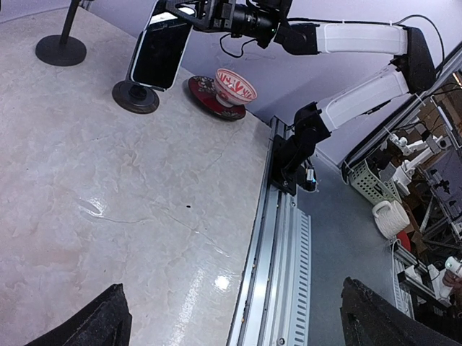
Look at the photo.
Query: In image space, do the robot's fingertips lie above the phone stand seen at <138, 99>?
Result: no
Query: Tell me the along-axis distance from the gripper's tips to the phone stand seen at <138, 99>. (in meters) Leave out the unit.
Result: 0.382
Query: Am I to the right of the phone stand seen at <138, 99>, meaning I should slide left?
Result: yes
